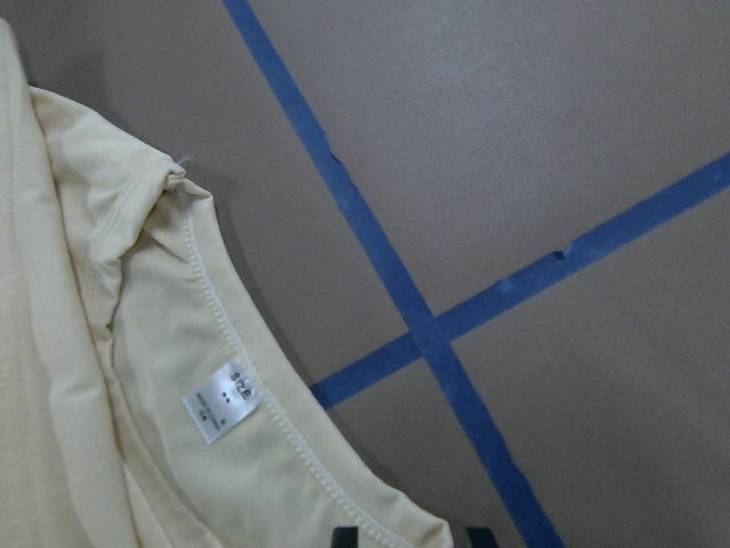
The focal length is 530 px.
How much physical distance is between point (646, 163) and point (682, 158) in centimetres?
1.2

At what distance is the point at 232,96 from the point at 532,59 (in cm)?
12.5

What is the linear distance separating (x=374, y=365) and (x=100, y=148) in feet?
0.52

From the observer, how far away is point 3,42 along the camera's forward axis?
0.26m

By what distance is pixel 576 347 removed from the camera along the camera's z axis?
0.17m

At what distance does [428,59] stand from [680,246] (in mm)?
116

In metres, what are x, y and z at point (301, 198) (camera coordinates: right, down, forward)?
(-0.026, -0.029, 0.209)

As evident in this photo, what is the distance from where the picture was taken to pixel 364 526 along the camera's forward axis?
0.17 meters

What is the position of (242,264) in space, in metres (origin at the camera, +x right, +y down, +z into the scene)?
(-0.049, -0.003, 0.208)

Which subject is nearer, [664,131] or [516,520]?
[516,520]

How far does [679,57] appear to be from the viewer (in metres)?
0.19

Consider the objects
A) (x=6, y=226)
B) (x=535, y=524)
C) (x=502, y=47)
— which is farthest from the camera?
(x=6, y=226)

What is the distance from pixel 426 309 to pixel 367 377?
0.03 m

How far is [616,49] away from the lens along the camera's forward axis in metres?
0.19

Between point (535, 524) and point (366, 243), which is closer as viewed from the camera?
point (535, 524)

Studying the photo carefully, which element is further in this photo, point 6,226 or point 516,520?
point 6,226

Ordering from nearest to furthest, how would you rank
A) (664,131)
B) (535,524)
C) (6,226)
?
(535,524) → (664,131) → (6,226)

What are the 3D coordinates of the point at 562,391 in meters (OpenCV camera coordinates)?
(0.062, 0.037, 0.166)

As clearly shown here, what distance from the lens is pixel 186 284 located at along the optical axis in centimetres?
21.1

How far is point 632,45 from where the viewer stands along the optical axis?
0.631ft

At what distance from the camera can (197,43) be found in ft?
0.80

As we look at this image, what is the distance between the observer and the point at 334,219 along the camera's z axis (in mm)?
203

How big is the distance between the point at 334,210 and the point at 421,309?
0.05 metres
